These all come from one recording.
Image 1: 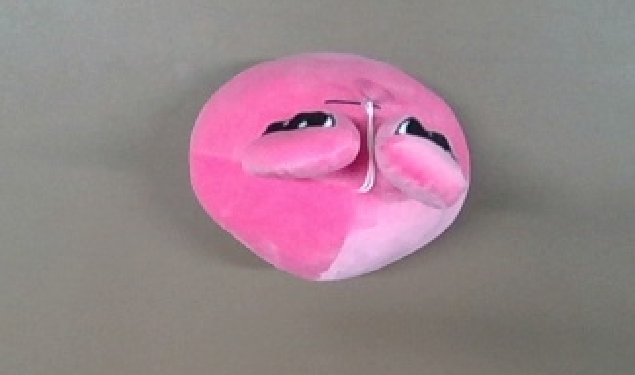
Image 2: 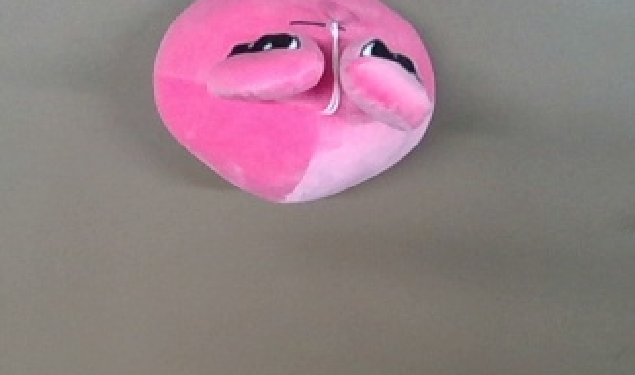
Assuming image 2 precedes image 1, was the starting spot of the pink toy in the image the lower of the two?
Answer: No.
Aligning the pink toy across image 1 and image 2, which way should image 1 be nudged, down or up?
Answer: Up.
